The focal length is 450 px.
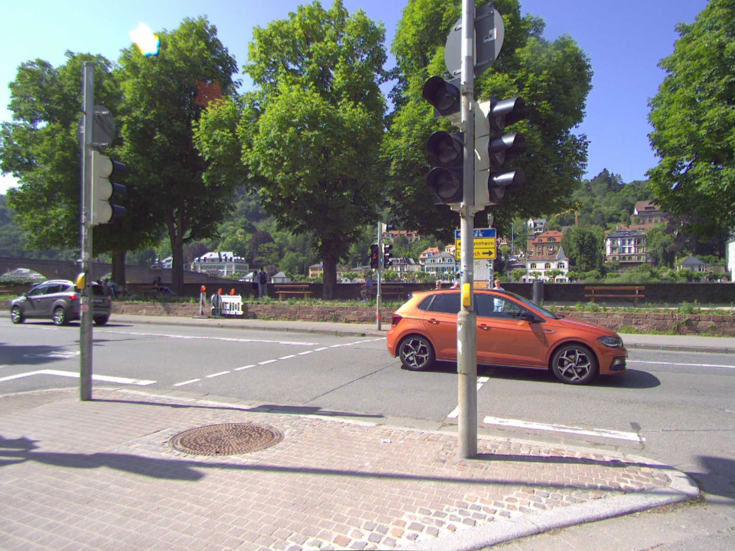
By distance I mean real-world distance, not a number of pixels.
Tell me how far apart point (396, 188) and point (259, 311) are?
8.15 meters

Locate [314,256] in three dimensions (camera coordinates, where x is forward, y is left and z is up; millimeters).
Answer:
(25265, 2944, 985)

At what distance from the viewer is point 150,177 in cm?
2530

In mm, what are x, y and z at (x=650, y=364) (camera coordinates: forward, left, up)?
(8133, -5101, -1548)

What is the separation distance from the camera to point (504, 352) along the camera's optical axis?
291 inches

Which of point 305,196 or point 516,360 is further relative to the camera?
point 305,196

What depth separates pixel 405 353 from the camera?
314 inches

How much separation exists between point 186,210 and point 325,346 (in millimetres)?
22481

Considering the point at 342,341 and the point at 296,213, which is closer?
the point at 342,341

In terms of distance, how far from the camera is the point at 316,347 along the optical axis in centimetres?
1049

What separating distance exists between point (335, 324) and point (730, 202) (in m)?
17.1

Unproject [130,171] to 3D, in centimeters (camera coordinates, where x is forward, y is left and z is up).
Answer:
(2482, 1299, 545)

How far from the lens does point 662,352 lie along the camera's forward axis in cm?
1008

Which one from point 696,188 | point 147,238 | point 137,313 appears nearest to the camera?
point 696,188

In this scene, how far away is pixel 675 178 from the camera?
21.7 m

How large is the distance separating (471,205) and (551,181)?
17.3 metres

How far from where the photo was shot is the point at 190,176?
26.3m

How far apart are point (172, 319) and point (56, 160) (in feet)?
42.1

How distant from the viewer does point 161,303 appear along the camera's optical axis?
2288 centimetres

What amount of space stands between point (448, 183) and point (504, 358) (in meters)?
4.51

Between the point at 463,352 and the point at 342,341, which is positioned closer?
the point at 463,352

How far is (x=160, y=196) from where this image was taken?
2865 cm

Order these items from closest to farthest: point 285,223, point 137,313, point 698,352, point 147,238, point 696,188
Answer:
1. point 698,352
2. point 696,188
3. point 137,313
4. point 285,223
5. point 147,238
